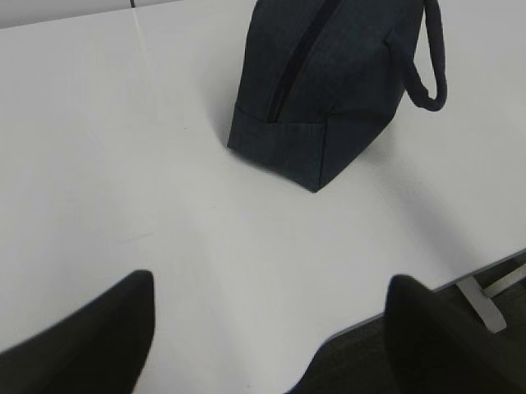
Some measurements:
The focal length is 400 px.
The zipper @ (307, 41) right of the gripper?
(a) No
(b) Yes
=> b
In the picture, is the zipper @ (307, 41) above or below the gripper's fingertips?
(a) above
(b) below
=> a
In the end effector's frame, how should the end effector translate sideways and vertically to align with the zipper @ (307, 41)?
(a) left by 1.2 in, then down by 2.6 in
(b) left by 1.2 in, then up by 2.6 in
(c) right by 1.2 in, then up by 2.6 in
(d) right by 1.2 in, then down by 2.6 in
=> c
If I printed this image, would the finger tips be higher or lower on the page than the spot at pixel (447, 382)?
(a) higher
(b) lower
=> a
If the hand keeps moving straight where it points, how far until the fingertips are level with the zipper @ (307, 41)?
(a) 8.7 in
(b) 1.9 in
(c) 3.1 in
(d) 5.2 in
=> a
